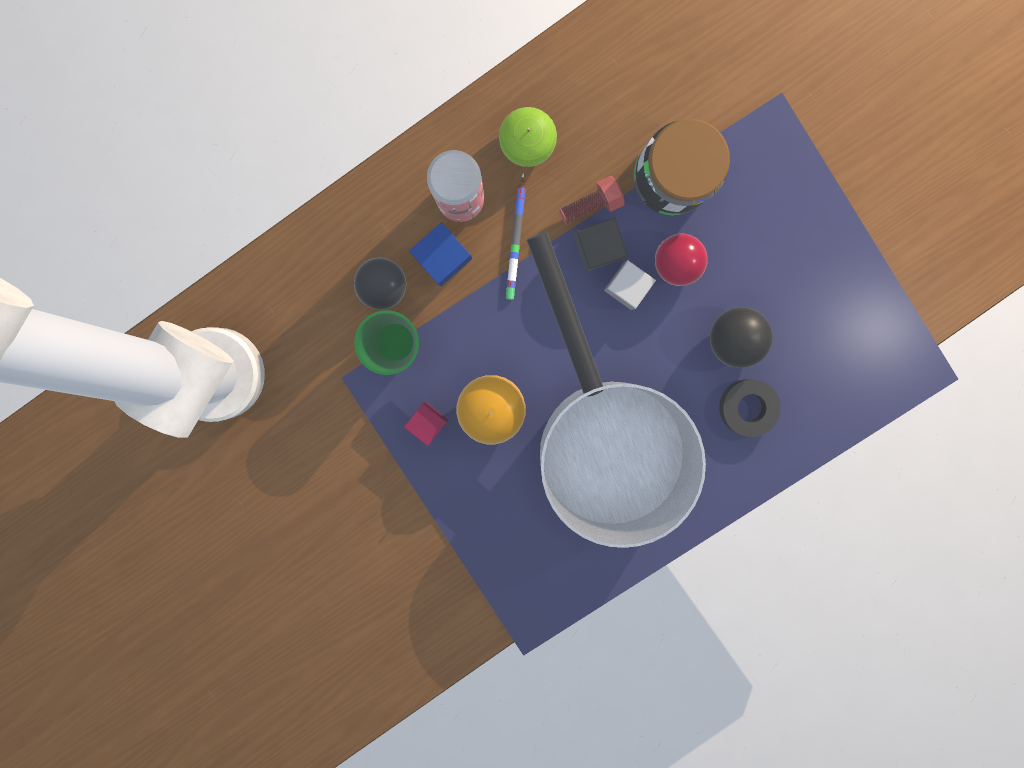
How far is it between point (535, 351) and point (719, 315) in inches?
8.33

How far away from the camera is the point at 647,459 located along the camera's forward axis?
3.286 feet

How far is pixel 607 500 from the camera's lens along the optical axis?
1004 millimetres

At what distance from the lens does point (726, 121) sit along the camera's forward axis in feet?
3.245

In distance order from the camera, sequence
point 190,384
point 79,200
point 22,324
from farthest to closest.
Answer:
point 79,200 → point 190,384 → point 22,324

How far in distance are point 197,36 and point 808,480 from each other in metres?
1.399

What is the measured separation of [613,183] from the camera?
37.72 inches

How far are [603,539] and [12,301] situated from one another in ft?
1.917

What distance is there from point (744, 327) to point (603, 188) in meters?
0.213

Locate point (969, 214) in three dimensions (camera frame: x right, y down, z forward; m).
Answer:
(0.516, -0.191, 0.997)

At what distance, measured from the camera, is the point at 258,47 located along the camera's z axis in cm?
161.8

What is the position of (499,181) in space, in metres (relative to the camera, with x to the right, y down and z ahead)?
(-0.014, -0.227, 0.991)

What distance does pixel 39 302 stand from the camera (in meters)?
1.639

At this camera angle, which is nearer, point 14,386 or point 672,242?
point 672,242

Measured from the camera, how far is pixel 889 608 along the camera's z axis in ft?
5.517

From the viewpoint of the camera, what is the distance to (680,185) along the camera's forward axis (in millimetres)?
894

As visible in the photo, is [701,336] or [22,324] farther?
[701,336]

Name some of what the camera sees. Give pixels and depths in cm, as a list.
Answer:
- ball (741, 337): 93.3 cm
- block (441, 254): 94.7 cm
